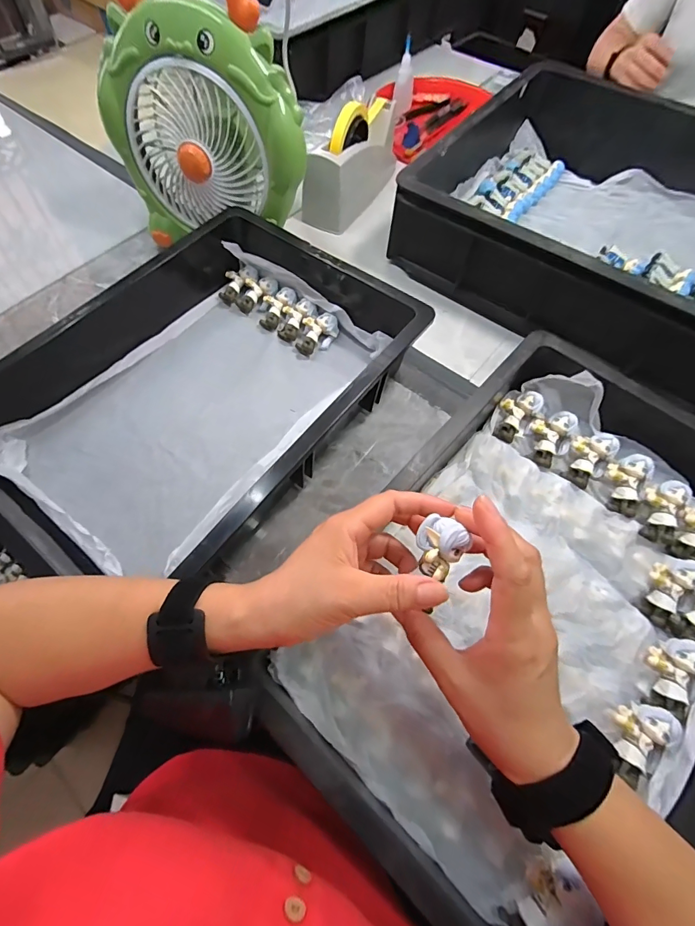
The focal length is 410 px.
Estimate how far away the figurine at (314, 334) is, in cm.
53.9
